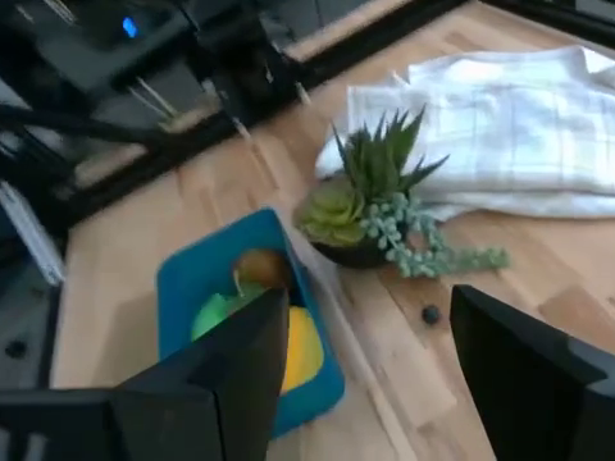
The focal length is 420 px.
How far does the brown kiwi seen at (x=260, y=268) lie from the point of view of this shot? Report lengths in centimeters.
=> About 37.7 centimeters.
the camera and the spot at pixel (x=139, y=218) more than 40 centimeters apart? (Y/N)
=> Y.
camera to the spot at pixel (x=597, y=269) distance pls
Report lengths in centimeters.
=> About 30.4 centimeters.
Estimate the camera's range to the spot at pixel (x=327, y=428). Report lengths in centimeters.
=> About 31.3 centimeters.
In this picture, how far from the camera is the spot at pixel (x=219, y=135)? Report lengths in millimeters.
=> About 657 millimeters.
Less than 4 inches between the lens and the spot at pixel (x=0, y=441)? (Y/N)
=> Y.
